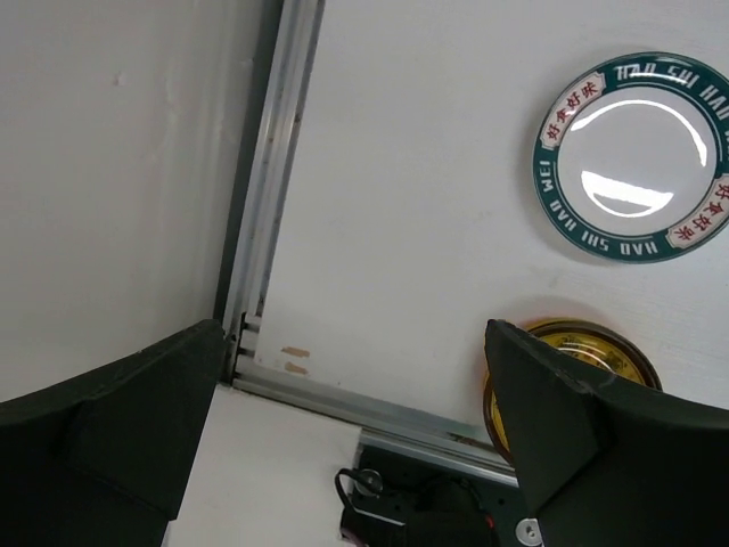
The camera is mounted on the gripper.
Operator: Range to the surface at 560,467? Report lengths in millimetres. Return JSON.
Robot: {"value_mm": 89}
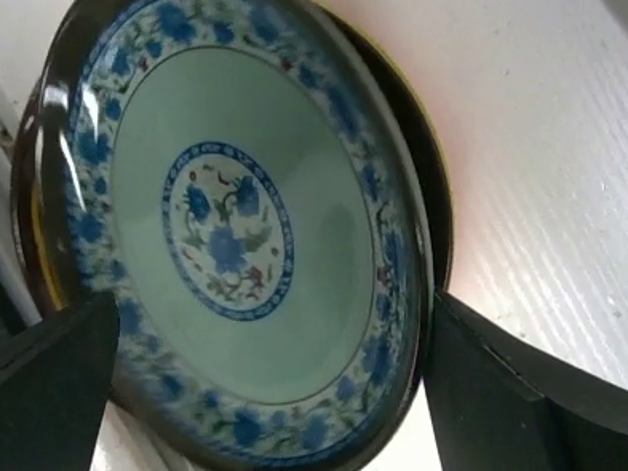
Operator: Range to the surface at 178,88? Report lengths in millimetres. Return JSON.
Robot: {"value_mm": 174}
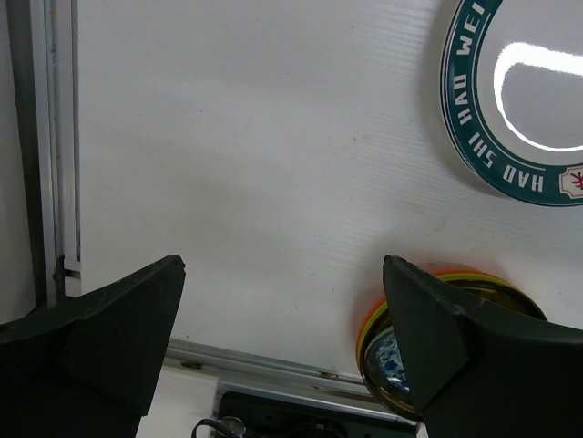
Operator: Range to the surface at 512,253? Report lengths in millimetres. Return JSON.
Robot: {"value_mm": 279}
